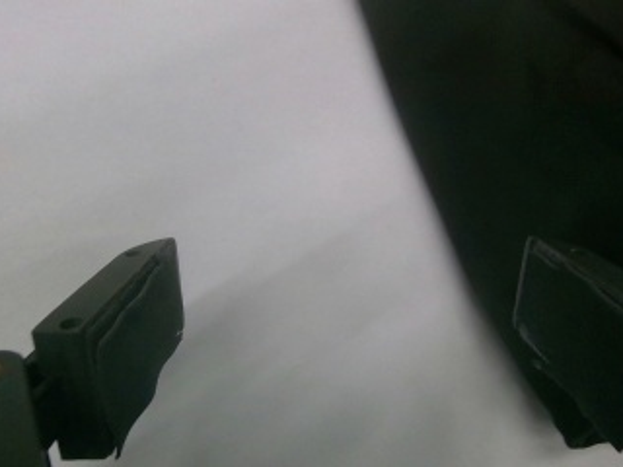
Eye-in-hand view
Seen from the camera, point (185, 51) lies at a depth of 15.7 cm.
Seen from the camera, point (39, 378) lies at a depth of 6.4 cm.
Seen from the camera, point (407, 49) lies at a depth of 17.6 cm.
Seen from the camera, point (427, 80) lies at a depth of 17.2 cm.
Seen from the camera, point (468, 287) lies at a depth of 14.1 cm.
